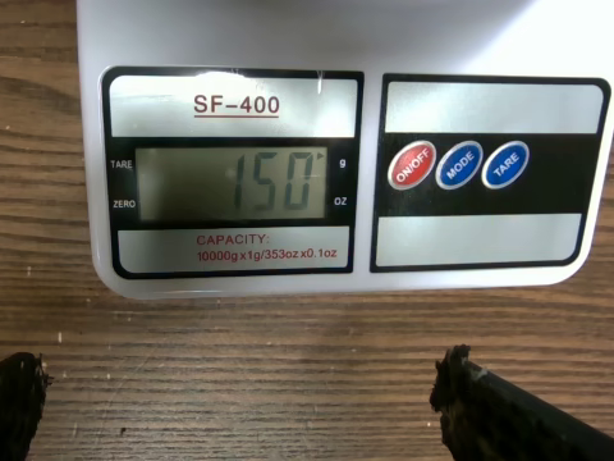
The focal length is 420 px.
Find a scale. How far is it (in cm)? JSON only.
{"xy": [349, 51], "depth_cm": 10.9}
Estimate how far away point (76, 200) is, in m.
0.127
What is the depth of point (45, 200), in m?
0.126
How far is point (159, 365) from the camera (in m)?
0.134
